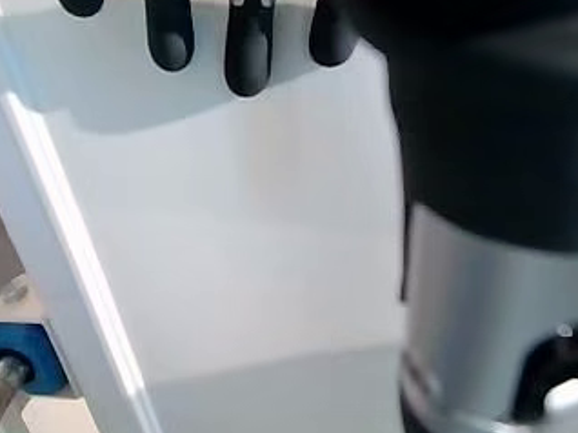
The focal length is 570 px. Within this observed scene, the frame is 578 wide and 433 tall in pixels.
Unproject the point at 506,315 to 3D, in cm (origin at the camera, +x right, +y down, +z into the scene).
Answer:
(2.5, 1.2, 7.0)

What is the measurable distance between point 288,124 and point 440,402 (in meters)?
0.119

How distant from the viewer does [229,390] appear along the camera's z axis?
0.240 m

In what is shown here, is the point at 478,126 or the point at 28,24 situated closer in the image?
the point at 478,126

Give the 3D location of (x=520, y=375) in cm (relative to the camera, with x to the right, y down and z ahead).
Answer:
(2.8, 2.0, 7.4)

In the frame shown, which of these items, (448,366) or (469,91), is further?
(448,366)

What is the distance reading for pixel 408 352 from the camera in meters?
0.086

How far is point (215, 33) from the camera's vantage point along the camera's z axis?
0.176m

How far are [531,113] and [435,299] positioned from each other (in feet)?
0.092

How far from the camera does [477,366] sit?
0.076 meters

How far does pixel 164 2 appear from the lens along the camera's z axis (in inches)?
6.30

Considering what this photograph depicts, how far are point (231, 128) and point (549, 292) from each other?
5.34 inches

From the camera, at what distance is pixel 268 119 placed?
0.607ft

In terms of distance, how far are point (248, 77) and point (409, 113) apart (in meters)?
0.115

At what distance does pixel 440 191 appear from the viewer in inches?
2.65

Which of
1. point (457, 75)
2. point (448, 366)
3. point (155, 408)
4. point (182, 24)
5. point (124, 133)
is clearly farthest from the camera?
point (155, 408)

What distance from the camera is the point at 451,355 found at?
77 mm

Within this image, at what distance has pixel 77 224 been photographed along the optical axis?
0.693ft

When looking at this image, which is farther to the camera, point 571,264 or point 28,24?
point 28,24

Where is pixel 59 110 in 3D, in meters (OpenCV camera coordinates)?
(-0.082, -0.038, 0.193)

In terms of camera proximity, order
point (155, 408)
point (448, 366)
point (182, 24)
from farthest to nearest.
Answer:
point (155, 408) > point (182, 24) > point (448, 366)

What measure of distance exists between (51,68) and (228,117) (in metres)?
0.064
